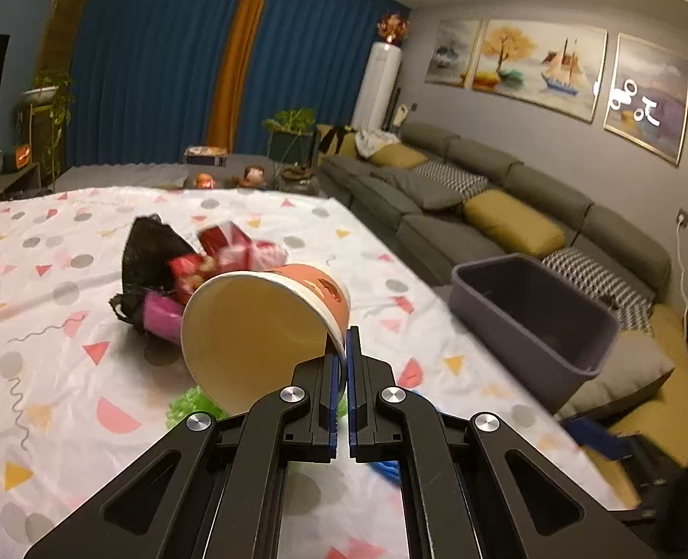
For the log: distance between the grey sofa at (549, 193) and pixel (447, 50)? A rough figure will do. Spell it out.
One hundred eighty-four centimetres

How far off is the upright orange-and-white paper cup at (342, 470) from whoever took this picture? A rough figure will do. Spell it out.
Upright orange-and-white paper cup not found

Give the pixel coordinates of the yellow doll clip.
Not in view

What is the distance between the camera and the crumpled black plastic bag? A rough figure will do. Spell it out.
Twenty centimetres

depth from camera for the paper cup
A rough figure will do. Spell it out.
Sixteen centimetres

